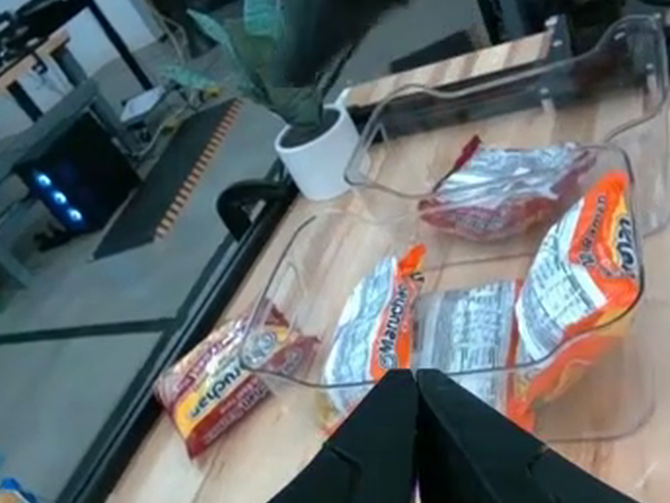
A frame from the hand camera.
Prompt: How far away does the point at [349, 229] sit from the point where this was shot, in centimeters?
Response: 72.3 cm

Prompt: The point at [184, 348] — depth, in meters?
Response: 0.666 m

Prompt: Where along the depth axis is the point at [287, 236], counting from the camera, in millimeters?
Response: 775 mm

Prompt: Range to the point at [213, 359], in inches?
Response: 22.8 in

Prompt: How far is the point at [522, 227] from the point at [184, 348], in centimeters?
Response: 36.5 cm

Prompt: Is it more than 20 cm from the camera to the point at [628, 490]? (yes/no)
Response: yes

